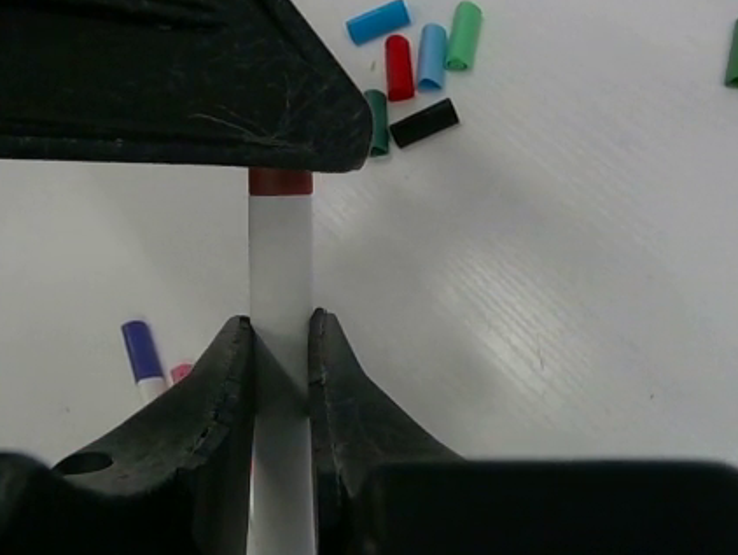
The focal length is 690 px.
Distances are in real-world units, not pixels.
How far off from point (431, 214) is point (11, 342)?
0.742ft

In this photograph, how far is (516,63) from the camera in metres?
0.31

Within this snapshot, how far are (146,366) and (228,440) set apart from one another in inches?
9.61

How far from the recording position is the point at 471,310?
0.29 metres

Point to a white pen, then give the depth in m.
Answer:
[280,275], 0.136 m

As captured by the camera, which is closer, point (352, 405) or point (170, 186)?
point (352, 405)

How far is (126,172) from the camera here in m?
0.35

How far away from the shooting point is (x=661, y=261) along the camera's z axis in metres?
0.27

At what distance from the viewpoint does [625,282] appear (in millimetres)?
276

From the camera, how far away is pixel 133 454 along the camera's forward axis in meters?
0.07

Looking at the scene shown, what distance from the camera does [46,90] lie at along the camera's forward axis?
10.2cm

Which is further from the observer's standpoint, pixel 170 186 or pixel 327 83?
pixel 170 186

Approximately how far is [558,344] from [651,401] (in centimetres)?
3.8

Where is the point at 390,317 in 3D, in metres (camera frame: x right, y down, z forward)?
(0.009, 0.017, 0.297)

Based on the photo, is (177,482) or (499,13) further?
(499,13)

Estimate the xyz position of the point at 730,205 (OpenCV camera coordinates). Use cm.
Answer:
(13.7, -2.8, 27.3)

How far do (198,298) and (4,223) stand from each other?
0.14 metres

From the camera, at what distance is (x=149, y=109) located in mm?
109
